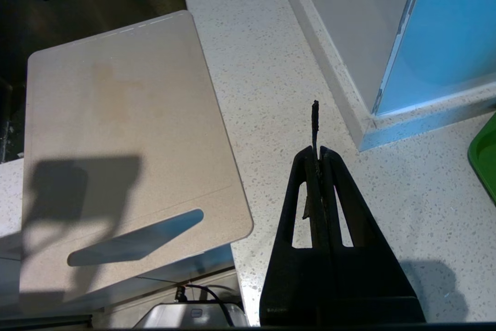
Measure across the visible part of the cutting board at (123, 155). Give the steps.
Real span ≈ 26.4 cm
Endpoints: (23, 185), (224, 125)
Span in the image = √((224 − 23)² + (185 − 125)²) = 210 px
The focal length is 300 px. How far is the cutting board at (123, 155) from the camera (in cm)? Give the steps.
Depth = focal length × real span / span in the image = 300 × 26.4 / 210 = 37.7 cm
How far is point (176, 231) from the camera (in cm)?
34.1
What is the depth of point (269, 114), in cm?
39.6
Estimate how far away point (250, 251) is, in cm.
32.6
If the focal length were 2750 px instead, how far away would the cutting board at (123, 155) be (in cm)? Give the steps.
Depth = focal length × real span / span in the image = 2750 × 26.4 / 210 = 345.7 cm
